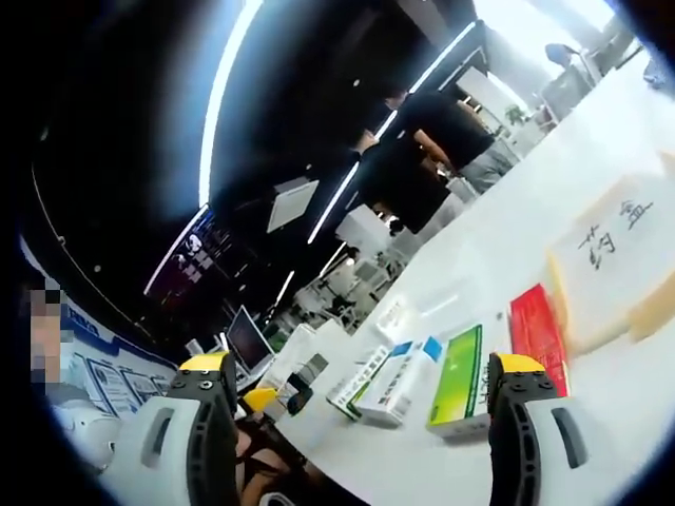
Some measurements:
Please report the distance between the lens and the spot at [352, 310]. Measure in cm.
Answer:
400.0
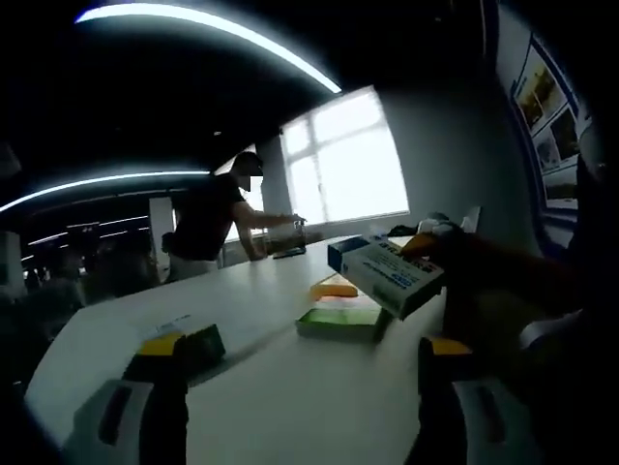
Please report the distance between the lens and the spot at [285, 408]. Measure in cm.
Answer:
14.9
